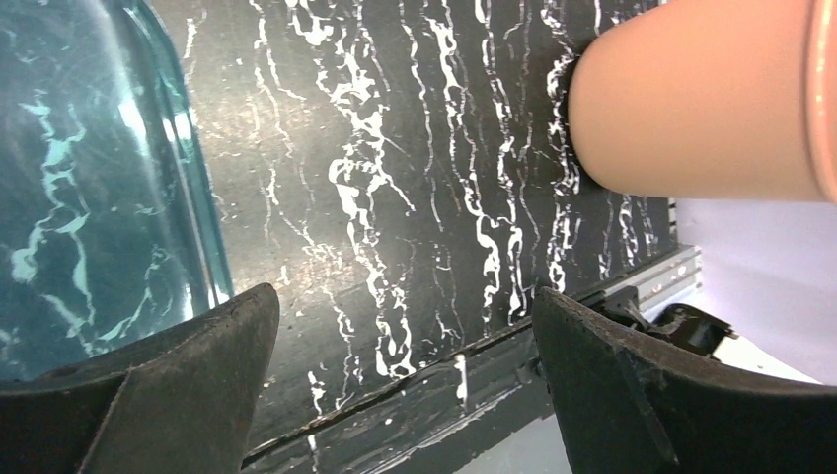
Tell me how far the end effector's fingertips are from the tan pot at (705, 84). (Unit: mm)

375

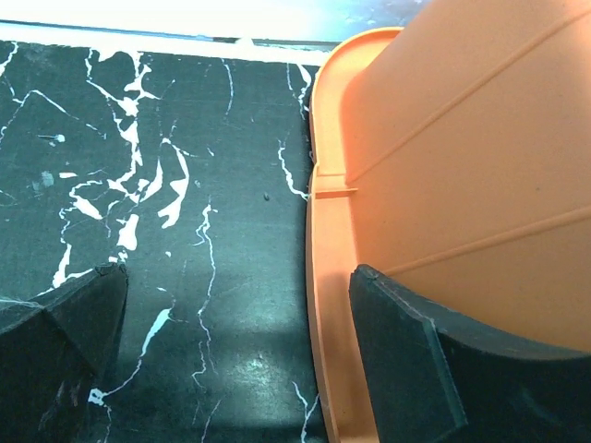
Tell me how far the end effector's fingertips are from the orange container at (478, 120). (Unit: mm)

94

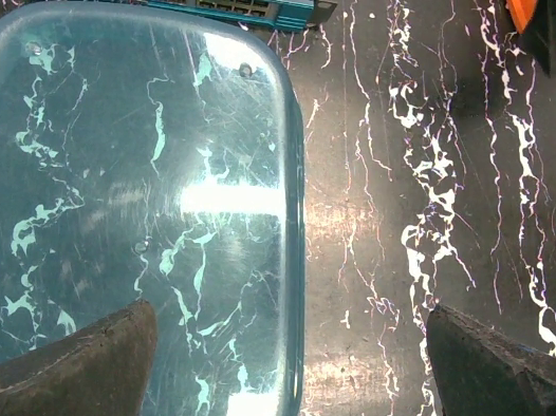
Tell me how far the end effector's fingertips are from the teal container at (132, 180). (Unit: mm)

261

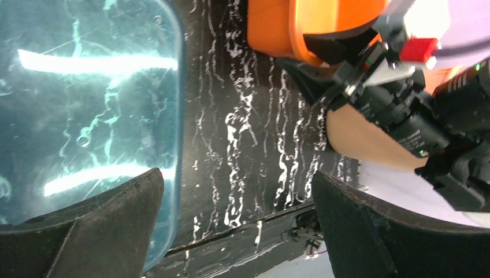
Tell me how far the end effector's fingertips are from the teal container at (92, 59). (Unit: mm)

244

